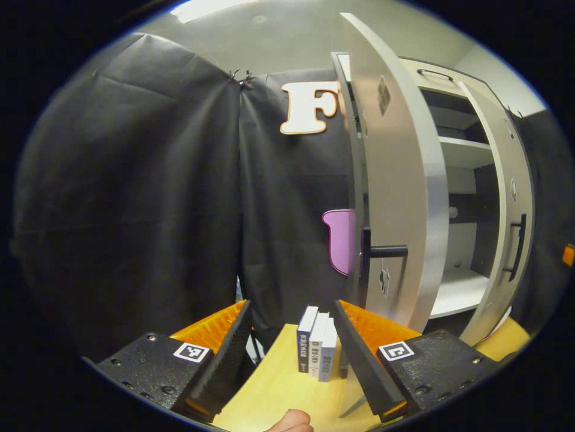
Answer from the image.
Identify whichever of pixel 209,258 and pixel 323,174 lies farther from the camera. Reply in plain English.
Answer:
Checking pixel 209,258 against pixel 323,174, the farther from the camera turns out to be pixel 323,174.
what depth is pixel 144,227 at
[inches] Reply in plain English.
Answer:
The camera sees pixel 144,227 at a depth of 13.6 inches.
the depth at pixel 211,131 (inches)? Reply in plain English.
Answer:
From the look of it, pixel 211,131 is 22.2 inches from the camera.
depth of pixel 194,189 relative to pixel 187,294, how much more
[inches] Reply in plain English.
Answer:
The additional distance from the camera to pixel 194,189, beyond pixel 187,294, is 2.7 inches.
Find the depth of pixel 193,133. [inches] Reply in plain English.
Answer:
Relative to the camera, pixel 193,133 sits at a depth of 19.1 inches.
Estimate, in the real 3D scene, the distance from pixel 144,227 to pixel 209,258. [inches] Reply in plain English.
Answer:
Measured point to point, pixel 144,227 and pixel 209,258 are 9.5 inches apart.
